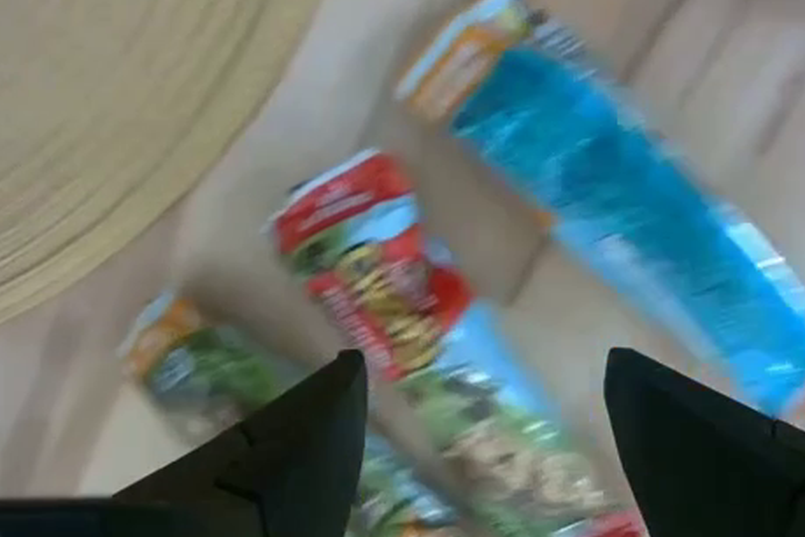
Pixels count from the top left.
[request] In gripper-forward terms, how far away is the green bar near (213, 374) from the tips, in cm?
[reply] 2.2 cm.
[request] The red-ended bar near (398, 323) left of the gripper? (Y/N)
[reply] Y.
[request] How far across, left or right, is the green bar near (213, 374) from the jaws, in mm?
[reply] 65 mm to the left.
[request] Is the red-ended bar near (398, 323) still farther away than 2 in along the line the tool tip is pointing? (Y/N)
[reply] N.
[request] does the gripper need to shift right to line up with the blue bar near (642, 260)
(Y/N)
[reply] Y.
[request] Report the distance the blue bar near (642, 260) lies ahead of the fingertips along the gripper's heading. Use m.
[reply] 0.030 m.
